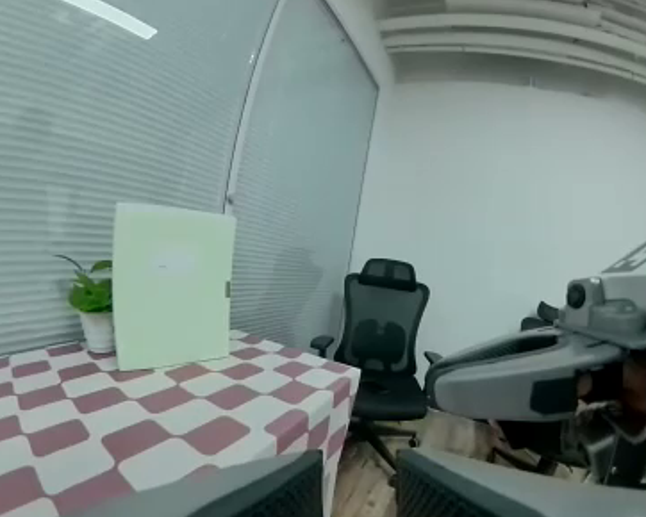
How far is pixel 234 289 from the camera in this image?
1.060 metres

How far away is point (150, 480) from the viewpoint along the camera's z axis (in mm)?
211

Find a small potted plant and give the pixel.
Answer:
(93,300)

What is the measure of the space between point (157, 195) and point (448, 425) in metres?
2.083

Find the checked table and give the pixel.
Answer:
[93, 443]

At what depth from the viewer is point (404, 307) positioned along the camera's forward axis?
153.8 cm

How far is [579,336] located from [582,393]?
43 mm

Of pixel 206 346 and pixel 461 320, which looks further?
pixel 461 320

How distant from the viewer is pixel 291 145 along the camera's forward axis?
1.274 m

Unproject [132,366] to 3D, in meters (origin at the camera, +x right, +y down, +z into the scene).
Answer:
(-0.391, 0.196, 0.465)

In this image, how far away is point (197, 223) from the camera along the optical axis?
55.5 cm

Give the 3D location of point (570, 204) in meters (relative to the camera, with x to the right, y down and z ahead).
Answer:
(1.667, -0.475, 1.450)

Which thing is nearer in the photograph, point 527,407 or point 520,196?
point 527,407

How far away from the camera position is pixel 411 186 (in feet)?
6.236

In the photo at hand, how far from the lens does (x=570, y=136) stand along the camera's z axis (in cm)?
150.5

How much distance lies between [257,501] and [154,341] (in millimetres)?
556

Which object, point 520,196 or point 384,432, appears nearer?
point 384,432

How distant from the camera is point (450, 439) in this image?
53.27 inches

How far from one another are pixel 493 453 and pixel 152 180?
205.9cm
